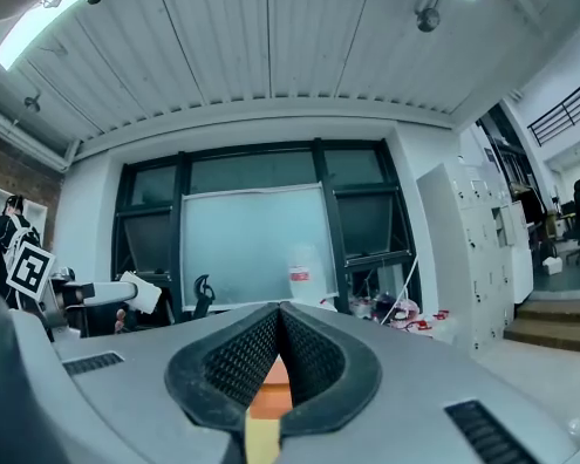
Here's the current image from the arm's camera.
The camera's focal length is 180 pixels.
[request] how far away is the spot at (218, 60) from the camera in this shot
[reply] Maybe 1.03 m.
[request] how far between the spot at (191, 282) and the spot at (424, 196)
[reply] roughly 2.54 m
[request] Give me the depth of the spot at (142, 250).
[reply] That's 1.74 m.
